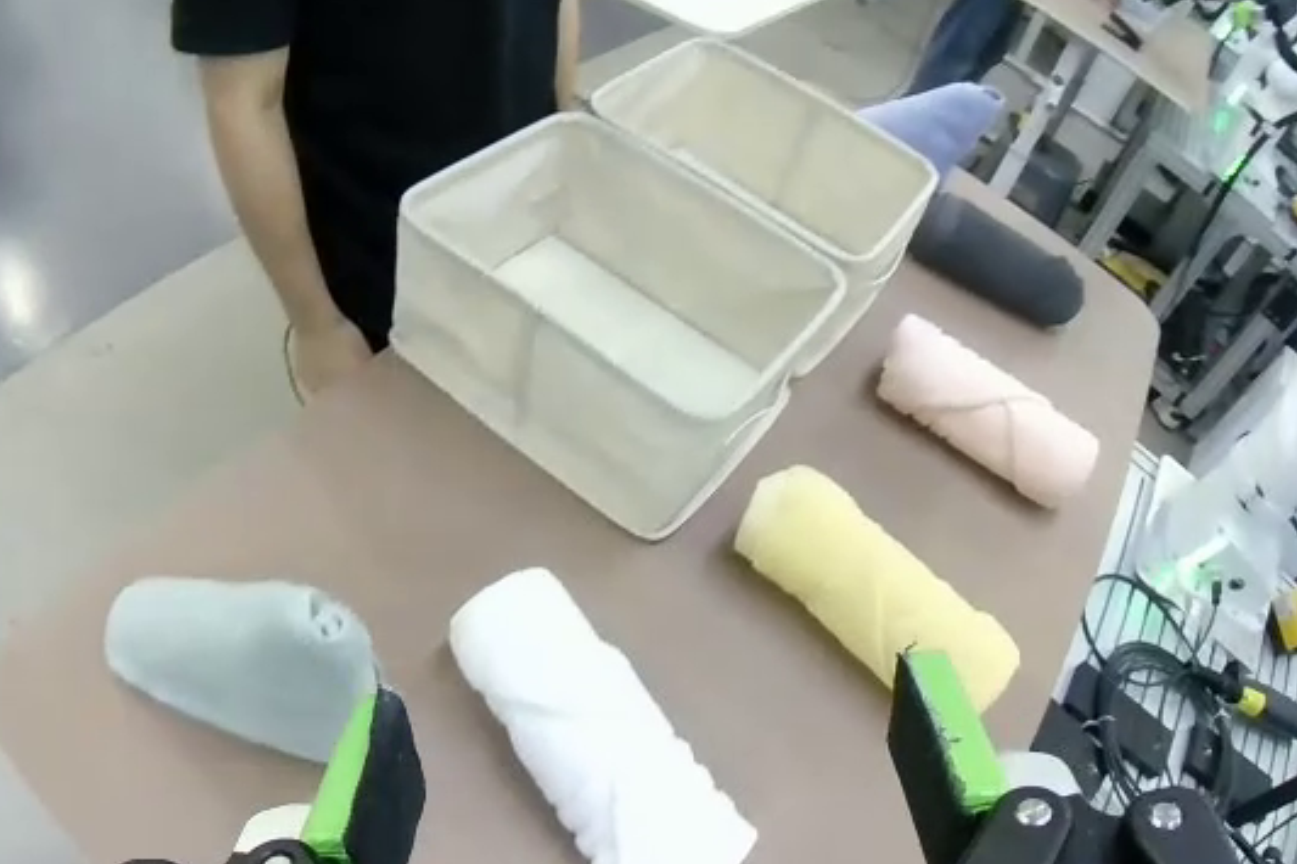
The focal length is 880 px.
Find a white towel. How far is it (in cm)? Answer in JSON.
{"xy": [650, 821], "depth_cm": 44.5}
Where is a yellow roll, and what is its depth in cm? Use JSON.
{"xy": [809, 539], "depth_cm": 57.8}
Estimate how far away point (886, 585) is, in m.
0.562
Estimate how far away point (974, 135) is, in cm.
84.8
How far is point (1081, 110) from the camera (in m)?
3.099
